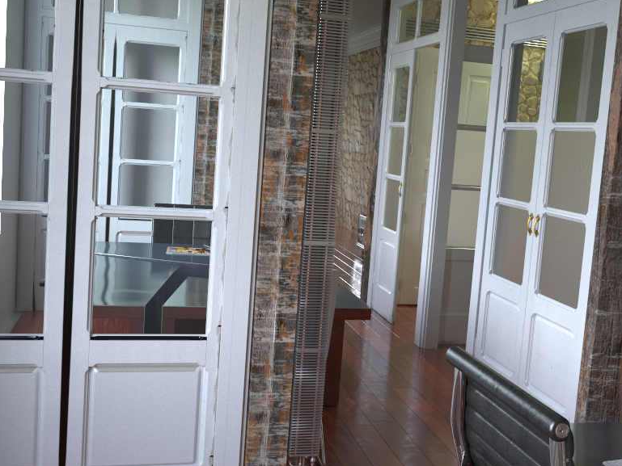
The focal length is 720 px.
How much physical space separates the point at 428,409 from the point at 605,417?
1.27 meters

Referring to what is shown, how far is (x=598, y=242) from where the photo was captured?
9.15ft

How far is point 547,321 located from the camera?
3.64 metres

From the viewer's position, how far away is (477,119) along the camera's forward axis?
512 centimetres

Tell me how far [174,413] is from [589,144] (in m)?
2.21

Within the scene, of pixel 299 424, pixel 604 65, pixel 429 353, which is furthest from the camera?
pixel 429 353

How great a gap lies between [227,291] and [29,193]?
745mm

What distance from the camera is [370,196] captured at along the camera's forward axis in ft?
21.1

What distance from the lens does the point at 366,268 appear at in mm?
6508

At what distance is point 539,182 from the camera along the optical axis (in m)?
3.71

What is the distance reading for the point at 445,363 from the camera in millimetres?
4852

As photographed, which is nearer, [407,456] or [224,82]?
[224,82]

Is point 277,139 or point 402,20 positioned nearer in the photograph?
point 277,139

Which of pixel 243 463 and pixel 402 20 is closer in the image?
pixel 243 463

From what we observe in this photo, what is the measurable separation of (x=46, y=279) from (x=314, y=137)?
1.03m

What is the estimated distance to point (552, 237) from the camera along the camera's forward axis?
11.8 feet

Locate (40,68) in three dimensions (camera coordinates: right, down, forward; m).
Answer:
(-0.89, -0.54, 2.32)

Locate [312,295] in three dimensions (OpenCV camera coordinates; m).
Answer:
(0.01, 0.23, 2.60)

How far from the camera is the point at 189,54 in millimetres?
2419

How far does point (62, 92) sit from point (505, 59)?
267 cm

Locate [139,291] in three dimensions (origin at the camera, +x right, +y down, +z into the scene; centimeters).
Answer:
(-60, 20, 250)

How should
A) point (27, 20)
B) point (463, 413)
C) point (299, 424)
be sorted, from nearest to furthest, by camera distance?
point (463, 413) < point (27, 20) < point (299, 424)

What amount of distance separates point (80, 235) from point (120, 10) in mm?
766
